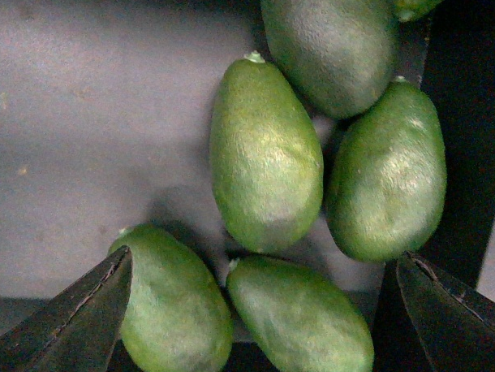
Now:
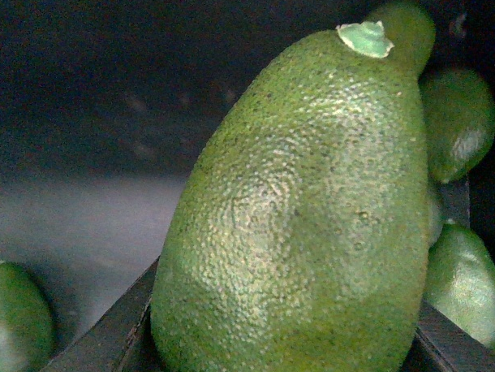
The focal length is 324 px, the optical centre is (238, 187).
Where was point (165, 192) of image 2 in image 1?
out of view
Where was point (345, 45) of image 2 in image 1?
moved
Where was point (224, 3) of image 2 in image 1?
out of view
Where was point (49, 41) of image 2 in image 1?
out of view
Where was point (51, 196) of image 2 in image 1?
out of view
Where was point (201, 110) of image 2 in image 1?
out of view
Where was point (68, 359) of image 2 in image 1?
on the gripper
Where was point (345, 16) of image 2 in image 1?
out of view
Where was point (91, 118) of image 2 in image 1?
out of view
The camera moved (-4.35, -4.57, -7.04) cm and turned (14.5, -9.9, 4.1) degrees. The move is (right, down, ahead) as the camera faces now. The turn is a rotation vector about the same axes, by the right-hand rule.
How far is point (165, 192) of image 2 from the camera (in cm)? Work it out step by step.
Match in image 1: out of view, so can't triangulate
Depth ~ 27.4 cm
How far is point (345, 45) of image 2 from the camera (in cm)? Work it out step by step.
Match in image 1: it moved, so can't triangulate
Depth ~ 6.3 cm
